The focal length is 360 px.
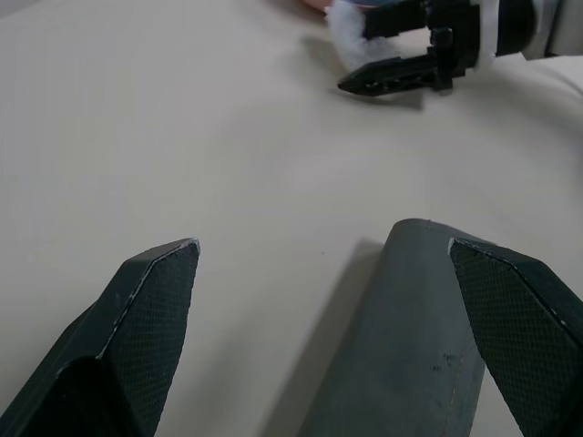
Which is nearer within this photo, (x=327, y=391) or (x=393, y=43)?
(x=327, y=391)

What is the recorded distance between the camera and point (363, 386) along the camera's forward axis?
141 millimetres

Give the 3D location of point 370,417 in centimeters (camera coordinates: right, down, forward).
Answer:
(2.9, 7.4, 13.4)

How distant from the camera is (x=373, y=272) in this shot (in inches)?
7.43

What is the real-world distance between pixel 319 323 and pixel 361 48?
0.223m

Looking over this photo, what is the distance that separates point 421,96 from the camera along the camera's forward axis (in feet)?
0.994

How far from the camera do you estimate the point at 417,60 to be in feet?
0.865

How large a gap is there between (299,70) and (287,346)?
23.7 cm

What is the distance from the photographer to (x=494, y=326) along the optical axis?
3.14 inches

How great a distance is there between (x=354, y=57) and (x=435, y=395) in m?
0.250

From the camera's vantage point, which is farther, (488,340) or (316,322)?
(316,322)

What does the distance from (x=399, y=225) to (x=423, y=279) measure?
0.039 m

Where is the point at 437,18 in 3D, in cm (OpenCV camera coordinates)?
(10.2, -14.0, 25.0)

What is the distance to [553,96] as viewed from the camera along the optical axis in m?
0.317

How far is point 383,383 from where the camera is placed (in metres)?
0.141

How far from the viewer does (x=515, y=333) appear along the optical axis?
2.83 inches

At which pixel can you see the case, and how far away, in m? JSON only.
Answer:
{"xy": [401, 346], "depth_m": 0.150}

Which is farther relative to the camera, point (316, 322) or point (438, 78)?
point (438, 78)
